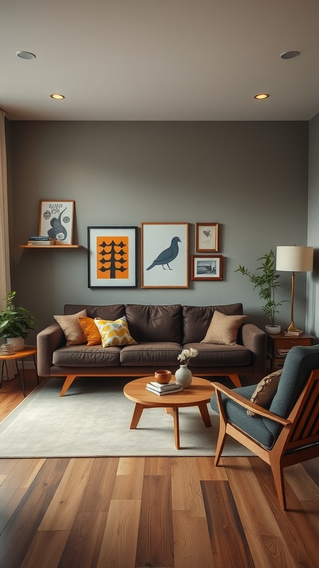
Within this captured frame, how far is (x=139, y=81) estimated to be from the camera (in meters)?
3.85

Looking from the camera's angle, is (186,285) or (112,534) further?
(186,285)

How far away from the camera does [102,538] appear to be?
81.0 inches

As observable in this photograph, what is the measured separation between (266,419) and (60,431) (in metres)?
1.71

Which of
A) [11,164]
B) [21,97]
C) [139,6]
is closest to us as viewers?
[139,6]

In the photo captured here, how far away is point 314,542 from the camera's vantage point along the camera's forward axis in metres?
2.03

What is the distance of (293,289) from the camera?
4.83m

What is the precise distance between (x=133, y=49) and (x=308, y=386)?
2.67m

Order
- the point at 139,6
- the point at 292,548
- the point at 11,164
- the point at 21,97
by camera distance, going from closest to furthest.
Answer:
the point at 292,548, the point at 139,6, the point at 21,97, the point at 11,164

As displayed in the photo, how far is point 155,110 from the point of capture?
4652 mm

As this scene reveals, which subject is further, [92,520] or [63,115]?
[63,115]

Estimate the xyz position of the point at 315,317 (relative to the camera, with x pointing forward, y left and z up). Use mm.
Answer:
(4836, -1759, -377)

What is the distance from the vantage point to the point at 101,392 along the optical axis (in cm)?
436

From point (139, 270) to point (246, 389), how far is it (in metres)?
2.46

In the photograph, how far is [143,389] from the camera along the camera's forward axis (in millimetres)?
3332

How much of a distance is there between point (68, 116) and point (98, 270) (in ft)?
5.87

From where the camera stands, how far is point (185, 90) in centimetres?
405

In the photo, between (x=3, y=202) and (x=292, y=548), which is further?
(x=3, y=202)

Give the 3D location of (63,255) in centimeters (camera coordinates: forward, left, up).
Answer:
(512, 114, 34)

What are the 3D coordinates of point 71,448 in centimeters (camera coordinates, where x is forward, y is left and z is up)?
(303, 62, -115)

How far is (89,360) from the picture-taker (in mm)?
4133

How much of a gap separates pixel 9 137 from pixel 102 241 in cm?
161

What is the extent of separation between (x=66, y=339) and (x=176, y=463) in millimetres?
2073
